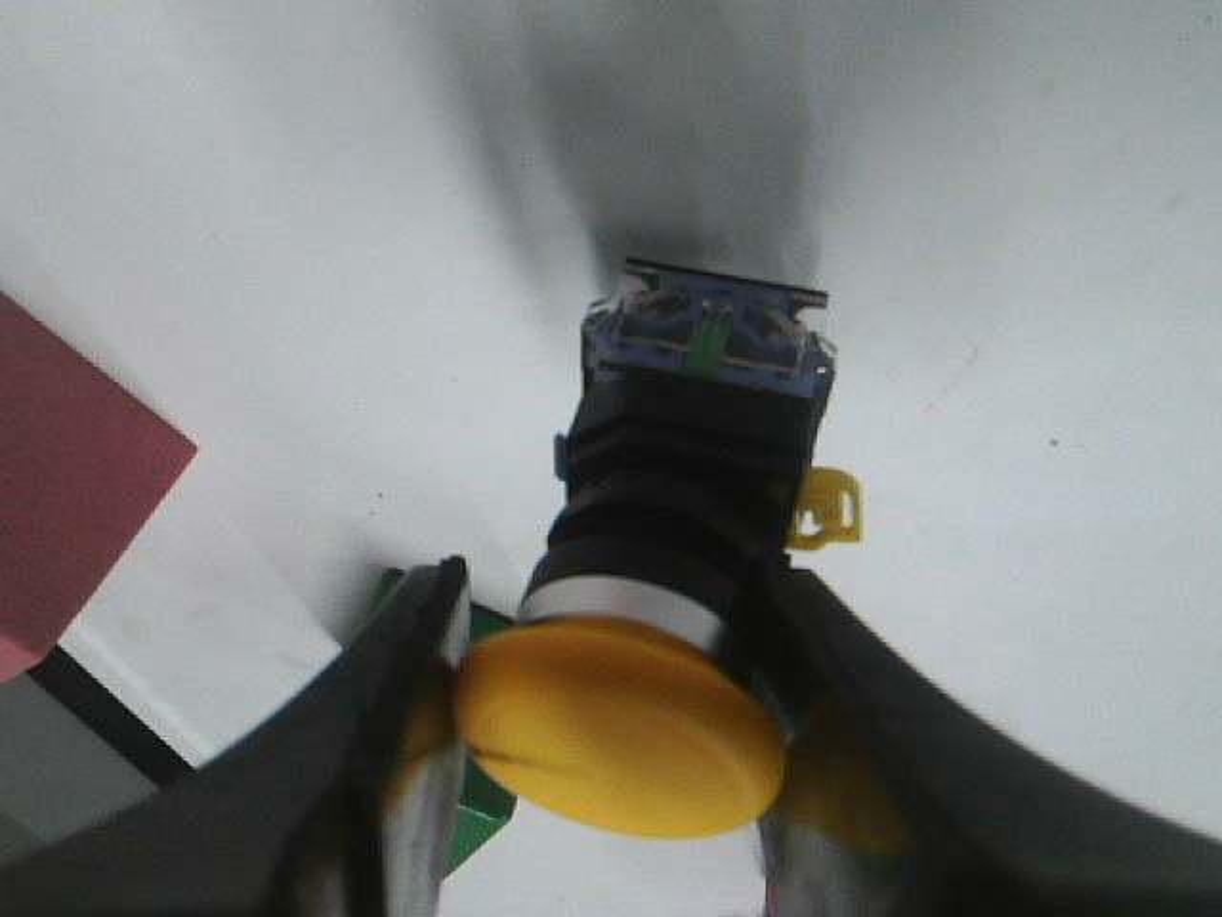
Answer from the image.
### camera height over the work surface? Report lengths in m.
The camera is 0.136 m above the work surface.

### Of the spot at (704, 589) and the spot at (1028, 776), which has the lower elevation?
Of the spot at (704, 589) and the spot at (1028, 776), the spot at (704, 589) is lower.

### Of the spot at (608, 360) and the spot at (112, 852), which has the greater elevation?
Of the spot at (608, 360) and the spot at (112, 852), the spot at (112, 852) is higher.

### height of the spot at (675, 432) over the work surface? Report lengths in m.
The spot at (675, 432) is 0.052 m above the work surface.

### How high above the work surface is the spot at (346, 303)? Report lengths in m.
Relative to the work surface, the height of the spot at (346, 303) is 0.000 m.

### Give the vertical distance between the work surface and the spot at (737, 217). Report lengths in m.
Relative to the work surface, the height of the spot at (737, 217) is 0.000 m.

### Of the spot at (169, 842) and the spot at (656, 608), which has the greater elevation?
Of the spot at (169, 842) and the spot at (656, 608), the spot at (169, 842) is higher.

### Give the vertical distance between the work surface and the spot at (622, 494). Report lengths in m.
Relative to the work surface, the height of the spot at (622, 494) is 0.063 m.

